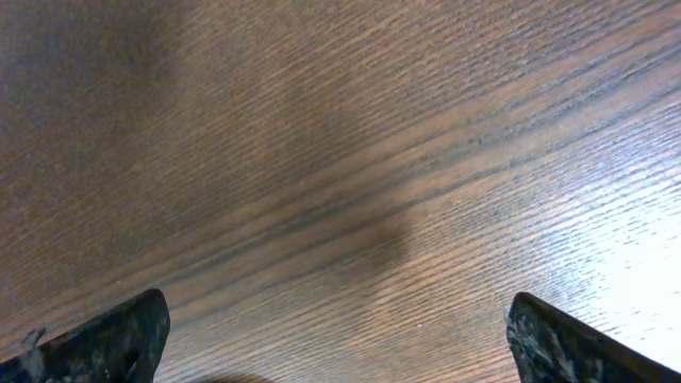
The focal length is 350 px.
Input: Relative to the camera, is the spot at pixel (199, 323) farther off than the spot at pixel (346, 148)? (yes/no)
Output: yes
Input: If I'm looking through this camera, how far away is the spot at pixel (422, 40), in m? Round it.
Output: 0.13
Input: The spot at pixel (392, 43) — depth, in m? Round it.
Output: 0.13
